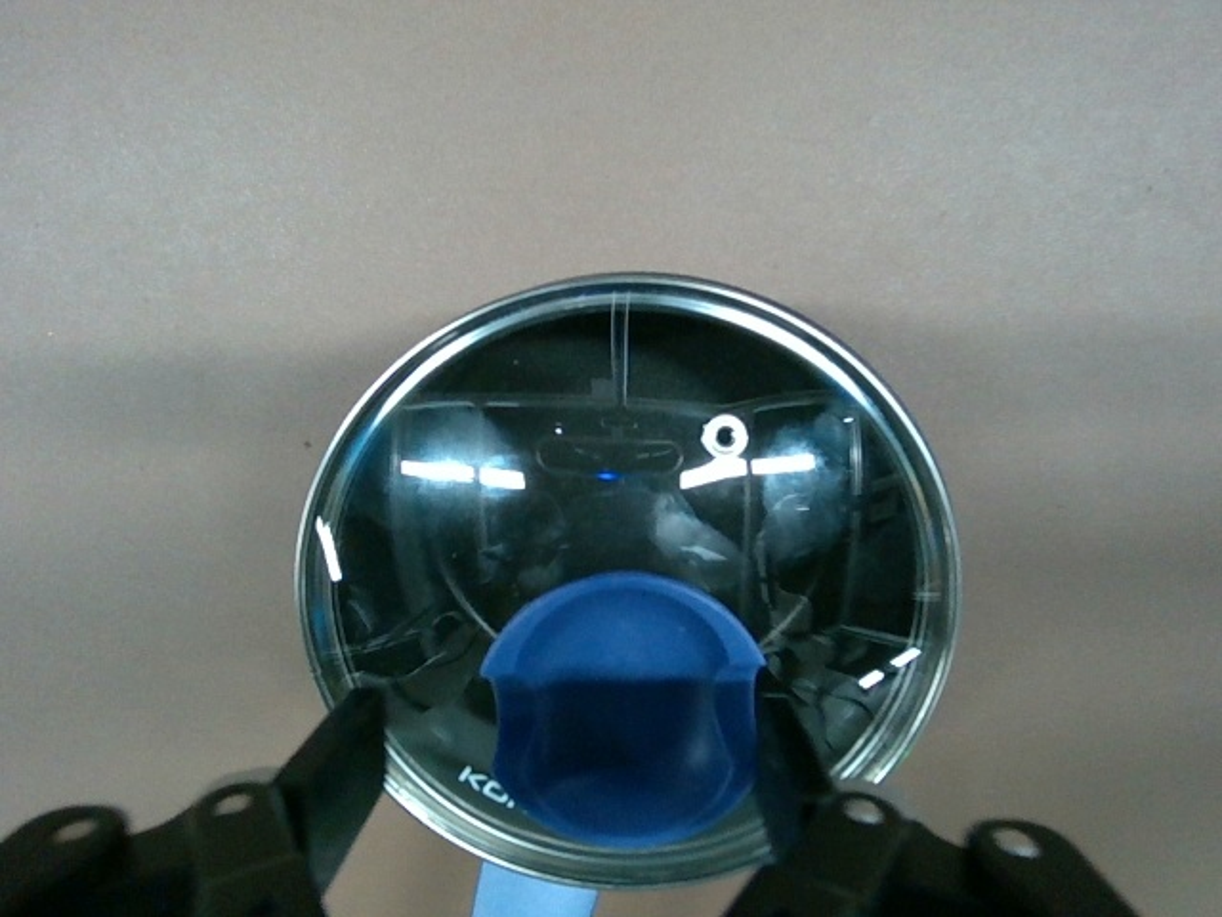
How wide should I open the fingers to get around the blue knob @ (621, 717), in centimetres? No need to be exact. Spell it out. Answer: Five centimetres
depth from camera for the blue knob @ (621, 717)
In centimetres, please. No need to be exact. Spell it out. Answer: Fifteen centimetres
